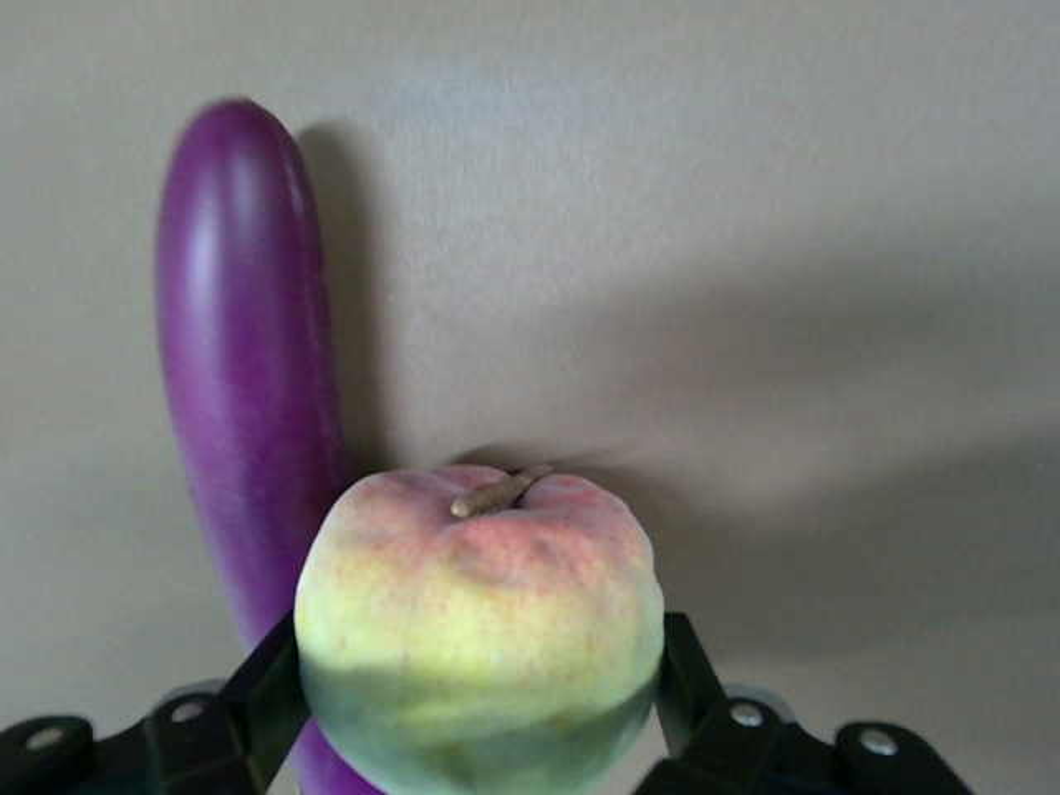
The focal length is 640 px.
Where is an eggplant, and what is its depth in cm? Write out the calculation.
Location: (240, 290)
Endpoints: (165, 384), (332, 360)
Span in the image = sqrt((332 - 165)^2 + (384 - 360)^2) = 169 px
Real span: about 3.8 cm
Distance = focal length * real span / span in the image = 640 * 3.8 / 169 = 14.4 cm
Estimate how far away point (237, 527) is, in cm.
15.1
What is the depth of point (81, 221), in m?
0.188
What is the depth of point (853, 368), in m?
0.150
